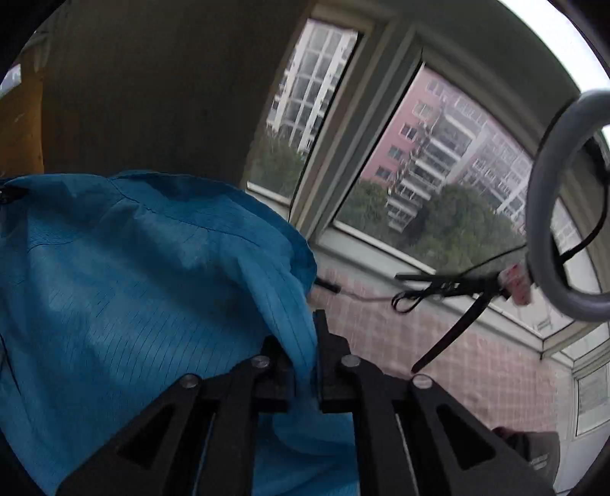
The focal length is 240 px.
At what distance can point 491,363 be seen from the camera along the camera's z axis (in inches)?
11.74

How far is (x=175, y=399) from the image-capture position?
0.171 ft

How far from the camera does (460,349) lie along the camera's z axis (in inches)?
11.81

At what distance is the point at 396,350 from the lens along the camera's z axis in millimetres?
270

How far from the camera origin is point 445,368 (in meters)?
0.273

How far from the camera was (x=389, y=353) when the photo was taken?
0.265 m

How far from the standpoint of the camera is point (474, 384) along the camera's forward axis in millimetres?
265

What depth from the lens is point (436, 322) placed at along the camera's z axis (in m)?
0.316
